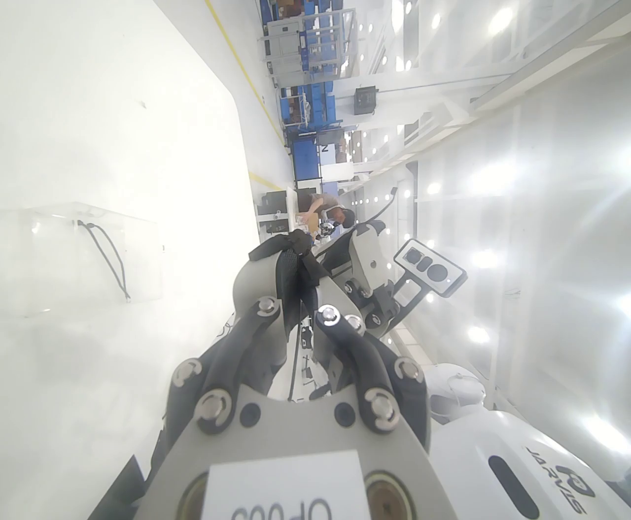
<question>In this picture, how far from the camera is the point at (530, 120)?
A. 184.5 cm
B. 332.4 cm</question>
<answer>B. 332.4 cm</answer>
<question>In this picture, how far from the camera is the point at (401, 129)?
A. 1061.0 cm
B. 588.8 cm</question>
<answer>B. 588.8 cm</answer>
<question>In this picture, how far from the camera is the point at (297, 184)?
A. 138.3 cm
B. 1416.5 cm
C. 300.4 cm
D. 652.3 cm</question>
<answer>D. 652.3 cm</answer>
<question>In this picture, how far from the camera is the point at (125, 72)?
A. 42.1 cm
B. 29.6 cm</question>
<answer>B. 29.6 cm</answer>
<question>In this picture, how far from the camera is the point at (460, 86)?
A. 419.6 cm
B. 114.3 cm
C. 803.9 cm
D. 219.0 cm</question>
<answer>A. 419.6 cm</answer>
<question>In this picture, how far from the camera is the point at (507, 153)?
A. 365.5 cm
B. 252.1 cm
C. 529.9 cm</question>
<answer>A. 365.5 cm</answer>
